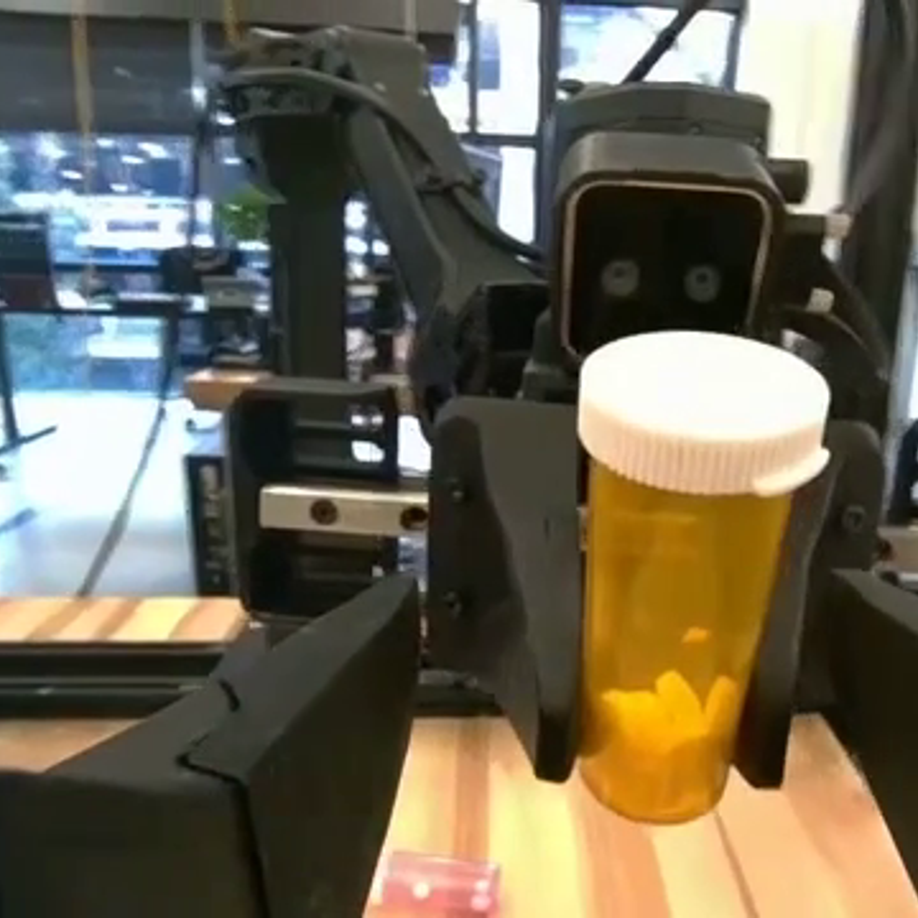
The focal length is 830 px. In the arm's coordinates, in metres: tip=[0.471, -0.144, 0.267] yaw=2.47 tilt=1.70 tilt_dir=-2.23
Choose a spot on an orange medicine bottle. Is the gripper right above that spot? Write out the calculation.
Orange medicine bottle: pixel (702, 411)
Going straight down, the gripper lands at: (612, 721)
Offset right in the picture ~ 0.004 m
Offset up in the picture ~ -0.021 m, after correcting for the viewing angle (in raw pixels, the point is above the landing spot)
Picture right, in the arm's axes = (cos(yaw), sin(yaw)) = (cos(2.47), sin(2.47)) = (-0.783, 0.622)
Picture up, in the arm's axes = (-sin(yaw), cos(yaw)) = (-0.622, -0.783)
Move = offset right * picture right + offset up * picture up = 0.004 * (-0.783, 0.622) + (-0.021) * (-0.622, -0.783) = (0.010, 0.019) m
New position = tip + move = (0.471, -0.144) + (0.010, 0.019) = (0.481, -0.125) m
Length of the move = sqrt(0.010**2 + 0.019**2) = 0.021 m
Lined up (within 0.02 m)? 0.021 >= 0.02, so no
